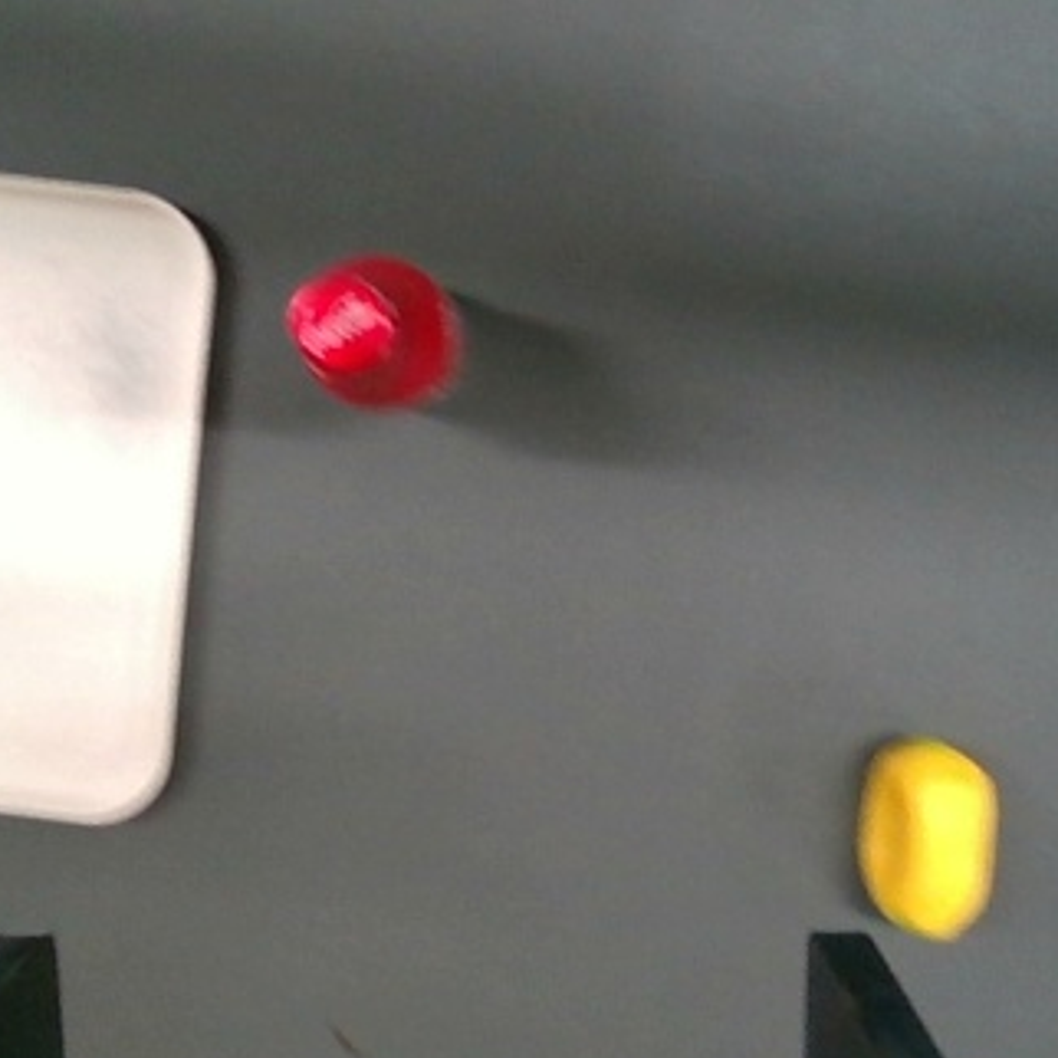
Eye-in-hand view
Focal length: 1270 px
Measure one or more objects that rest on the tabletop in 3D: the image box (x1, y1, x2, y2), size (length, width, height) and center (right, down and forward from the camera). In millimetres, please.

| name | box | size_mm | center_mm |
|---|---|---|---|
| red cylinder | [286, 256, 463, 411] | [43, 41, 185] | [-43, -65, 438] |

